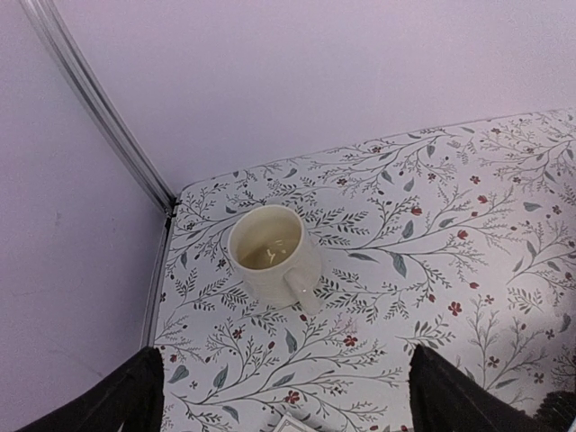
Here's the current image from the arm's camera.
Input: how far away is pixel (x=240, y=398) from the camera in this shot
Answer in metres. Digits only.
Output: 0.305
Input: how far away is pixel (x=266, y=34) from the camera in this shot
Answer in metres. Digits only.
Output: 0.378
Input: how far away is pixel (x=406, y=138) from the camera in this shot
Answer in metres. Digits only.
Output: 0.502
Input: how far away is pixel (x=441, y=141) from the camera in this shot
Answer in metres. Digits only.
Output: 0.476
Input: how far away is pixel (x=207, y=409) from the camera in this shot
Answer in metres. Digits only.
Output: 0.302
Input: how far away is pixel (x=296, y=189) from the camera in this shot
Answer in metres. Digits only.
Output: 0.491
